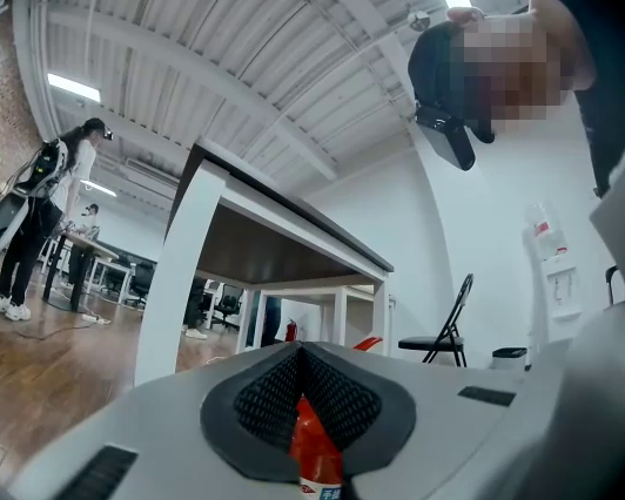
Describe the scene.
A gripper with dark, textured jaws holds a red object with a label, seen from low down near a table with white legs. A person wearing a cap and a head-mounted device leans in at the upper right, and other people stand near tables on the left. The room has a wooden floor, white walls and a white beamed ceiling.
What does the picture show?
A wide-angle view from a gripper holding a red item in a white-walled workspace with tables, chairs and several people.
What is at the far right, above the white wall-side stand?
It is a clear water jug on a white dispenser.
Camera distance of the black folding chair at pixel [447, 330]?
Its depth is about 0.82 m.
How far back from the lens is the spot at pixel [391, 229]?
It's 2.10 m away.
